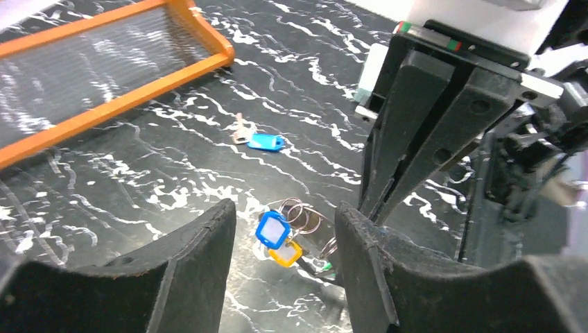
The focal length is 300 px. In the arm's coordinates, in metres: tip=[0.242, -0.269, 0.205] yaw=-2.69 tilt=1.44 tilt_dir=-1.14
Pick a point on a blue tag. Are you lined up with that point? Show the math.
Blue tag: at (262, 141)
Spot straight below the gripper: (259, 284)
Gap right in the picture ≈ -0.005 m
Gap up in the picture ≈ 0.177 m
Picture right, in the arm's axes = (cos(yaw), sin(yaw)) = (cos(-2.69), sin(-2.69)) = (-0.900, -0.436)
Picture up, in the arm's axes = (-sin(yaw), cos(yaw)) = (0.436, -0.900)
Move = gap right × picture right + gap up × picture up = -0.005 × (-0.900, -0.436) + 0.177 × (0.436, -0.900) = (0.082, -0.157) m
Target = tip + move = (0.242, -0.269) + (0.082, -0.157) = (0.324, -0.426) m
Length of the move = √(0.082² + (-0.157)²) = 0.177 m
Lined up (within 0.02 m)? 0.177 ≥ 0.02, so no
